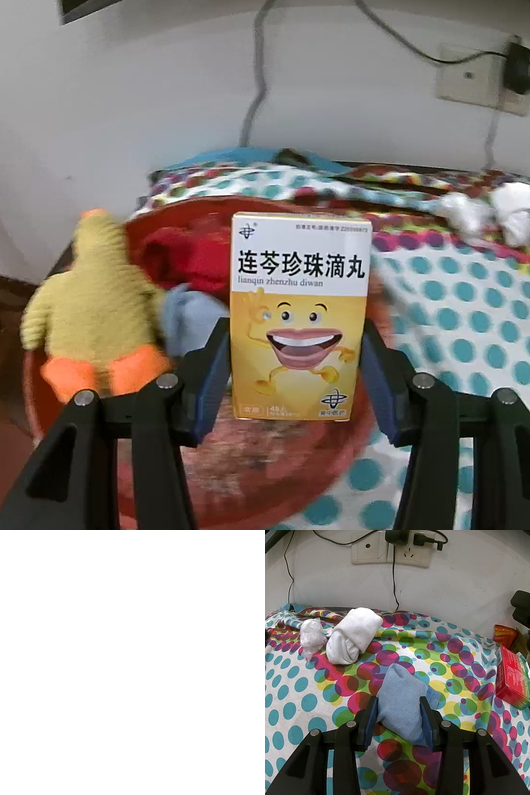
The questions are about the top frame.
The breadth of the yellow box at (300,317) is about 5 cm.
As the crow flies, the spotted tabletop at (482,336) to the red basket at (252,461) is 22 cm.
